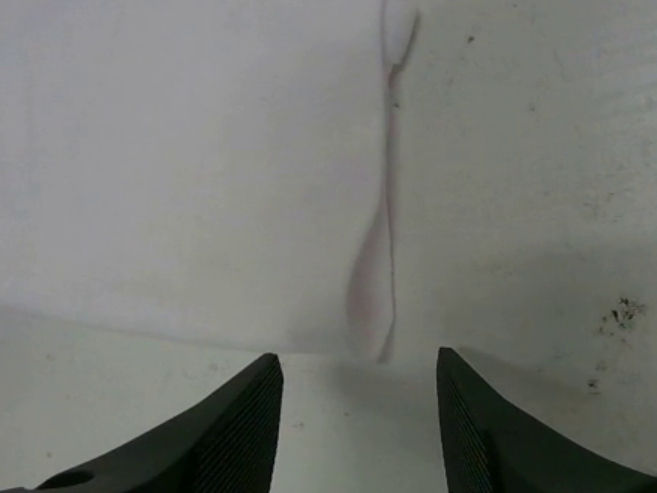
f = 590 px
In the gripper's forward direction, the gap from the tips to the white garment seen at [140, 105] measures 11 cm.
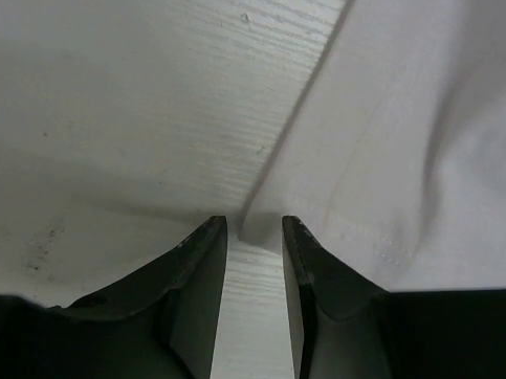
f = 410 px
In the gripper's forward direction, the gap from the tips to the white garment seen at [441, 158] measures 4 cm.
